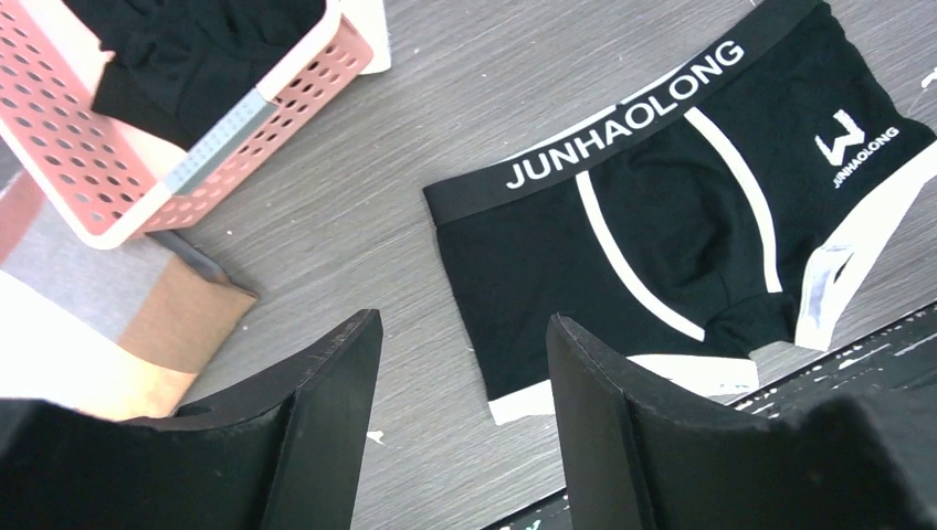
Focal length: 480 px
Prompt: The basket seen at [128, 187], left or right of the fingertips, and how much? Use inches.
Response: 9.3 in to the left or so.

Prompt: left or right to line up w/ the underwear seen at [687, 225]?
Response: Right.

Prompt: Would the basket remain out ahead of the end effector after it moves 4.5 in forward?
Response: Yes.

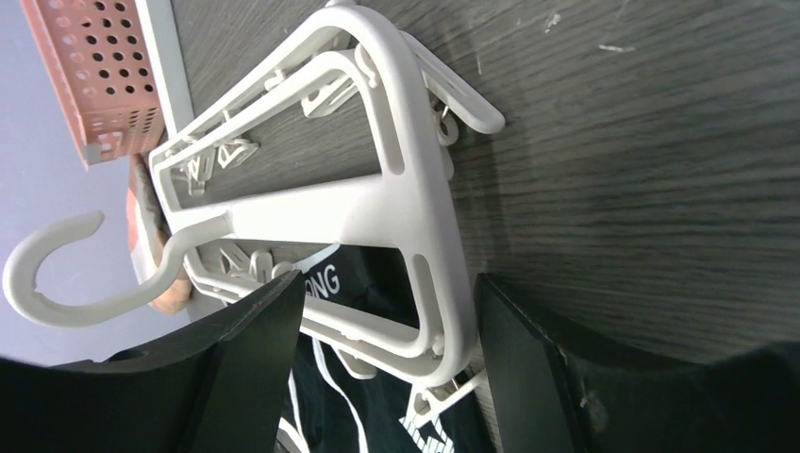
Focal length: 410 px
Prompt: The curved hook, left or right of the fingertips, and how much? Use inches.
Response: 6.5 in to the left or so.

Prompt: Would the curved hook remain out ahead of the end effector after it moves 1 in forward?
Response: No.

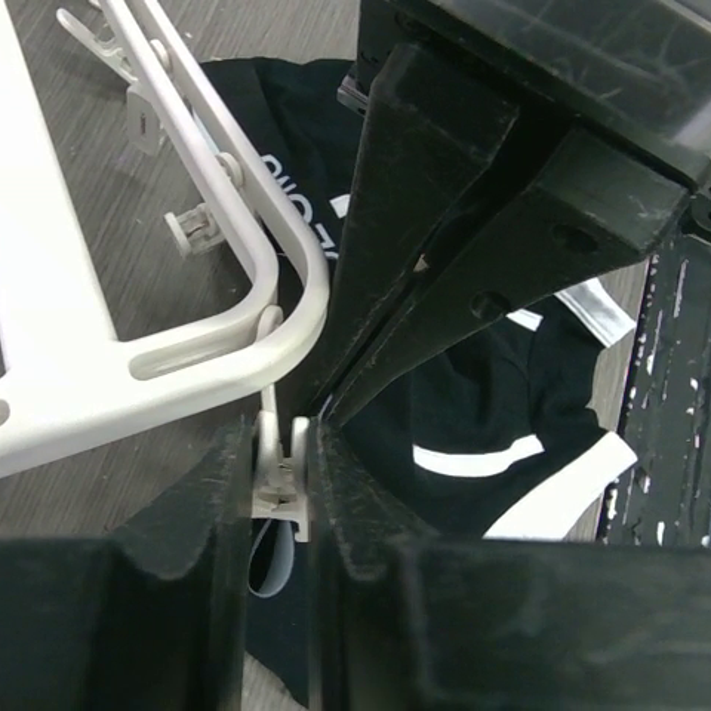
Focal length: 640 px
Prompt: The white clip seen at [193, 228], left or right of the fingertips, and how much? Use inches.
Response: 0.9 in to the left or so.

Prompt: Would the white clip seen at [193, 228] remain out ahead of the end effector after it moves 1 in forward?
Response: Yes.

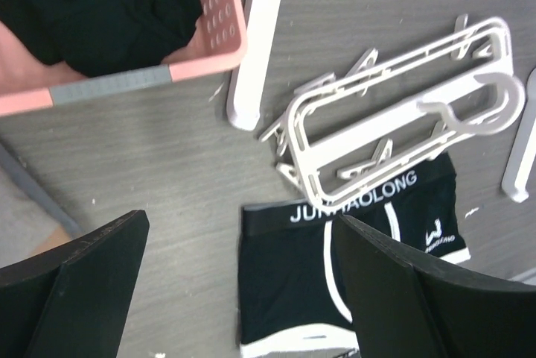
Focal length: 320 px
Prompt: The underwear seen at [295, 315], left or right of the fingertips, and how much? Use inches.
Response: 2.7 in to the right or so.

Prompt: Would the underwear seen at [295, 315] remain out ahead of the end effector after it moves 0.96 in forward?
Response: Yes.

